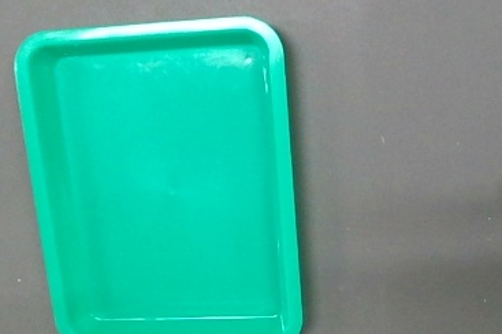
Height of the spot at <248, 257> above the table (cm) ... 0.0
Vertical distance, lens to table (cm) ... 52.3
